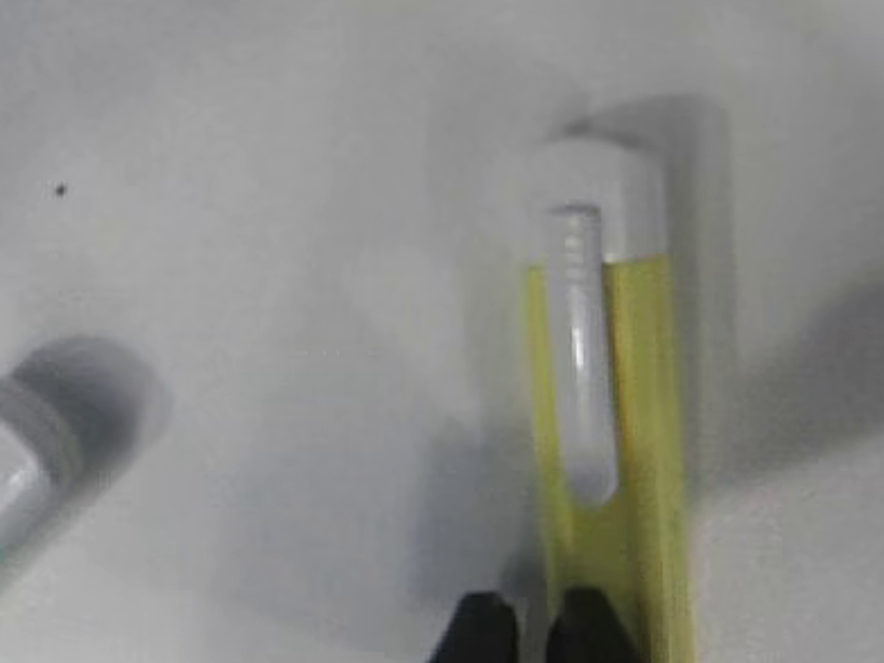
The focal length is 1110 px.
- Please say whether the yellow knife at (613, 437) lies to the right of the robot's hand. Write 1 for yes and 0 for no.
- 1
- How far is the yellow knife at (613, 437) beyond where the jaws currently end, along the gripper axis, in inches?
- 0.3 inches
